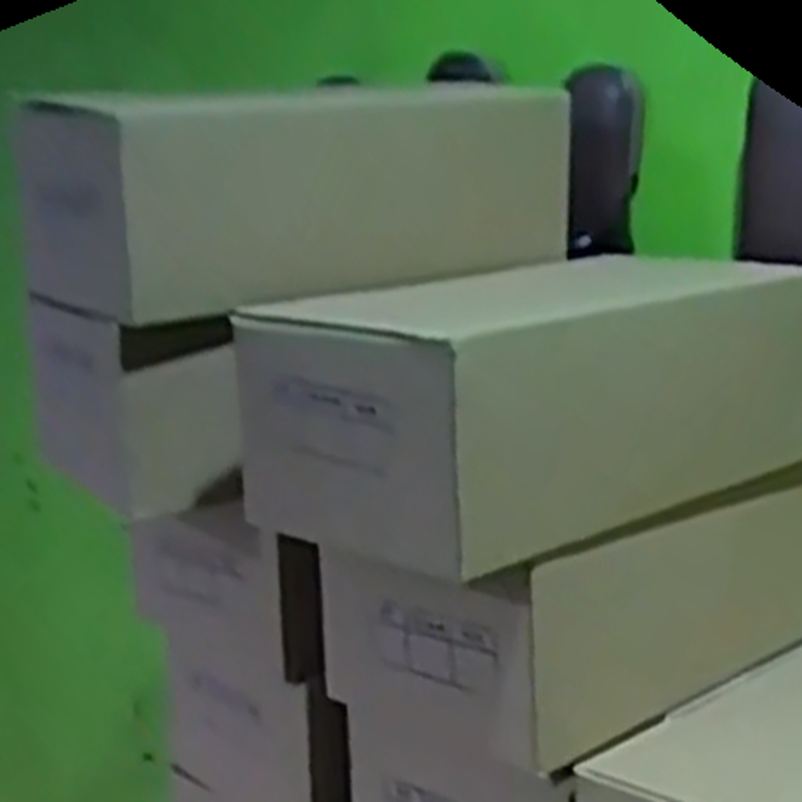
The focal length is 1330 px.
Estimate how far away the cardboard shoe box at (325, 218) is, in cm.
71.1
